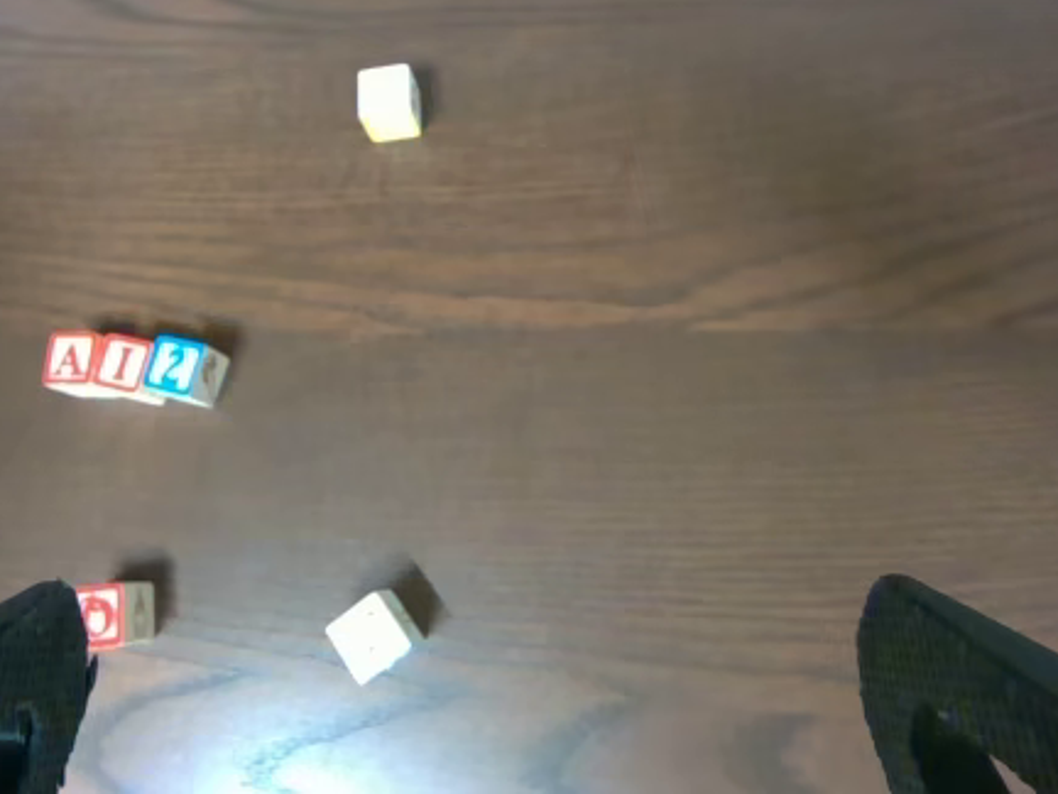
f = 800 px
The cube located at (388, 86) — how wide is it in reality? Reply in plain English.
Answer: I'd put it at 3.6cm.
